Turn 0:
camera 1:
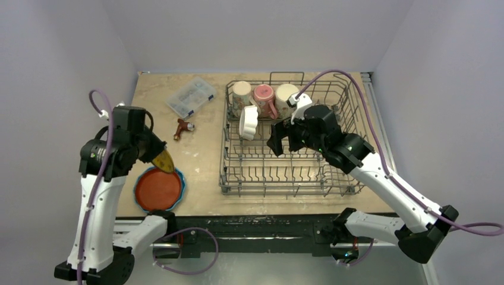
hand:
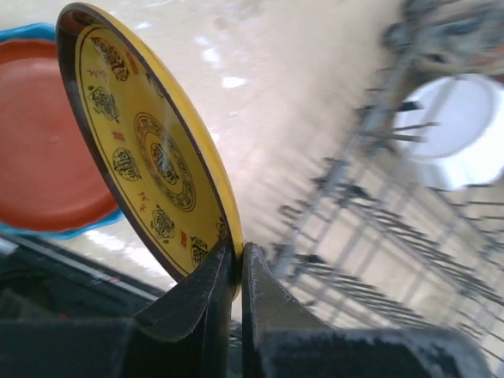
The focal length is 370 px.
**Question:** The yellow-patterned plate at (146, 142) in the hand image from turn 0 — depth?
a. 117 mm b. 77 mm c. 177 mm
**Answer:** c.

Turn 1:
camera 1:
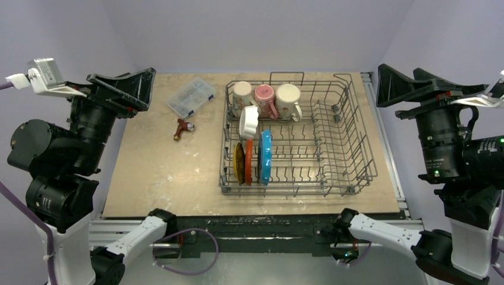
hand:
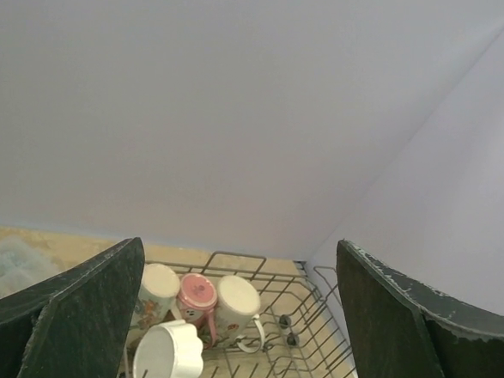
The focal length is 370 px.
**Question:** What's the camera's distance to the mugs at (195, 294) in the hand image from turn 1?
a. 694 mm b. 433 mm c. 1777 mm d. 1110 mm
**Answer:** a.

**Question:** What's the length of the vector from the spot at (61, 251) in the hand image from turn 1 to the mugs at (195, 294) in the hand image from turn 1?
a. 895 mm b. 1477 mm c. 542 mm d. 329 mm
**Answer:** d.

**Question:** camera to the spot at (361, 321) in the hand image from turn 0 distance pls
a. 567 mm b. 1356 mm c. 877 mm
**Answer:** a.

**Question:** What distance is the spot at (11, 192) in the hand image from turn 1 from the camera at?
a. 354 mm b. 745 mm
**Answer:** b.

